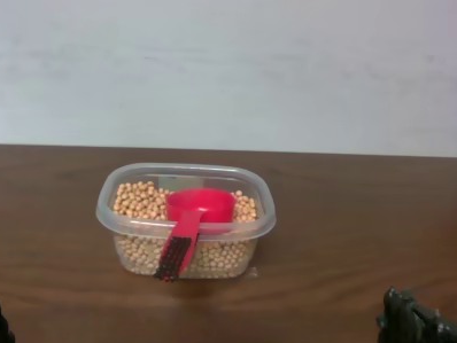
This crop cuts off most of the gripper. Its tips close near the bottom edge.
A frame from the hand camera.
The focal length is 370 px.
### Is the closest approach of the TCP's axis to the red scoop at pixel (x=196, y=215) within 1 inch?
nope

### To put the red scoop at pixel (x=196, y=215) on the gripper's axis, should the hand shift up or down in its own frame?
down

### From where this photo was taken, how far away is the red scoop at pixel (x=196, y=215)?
12 inches

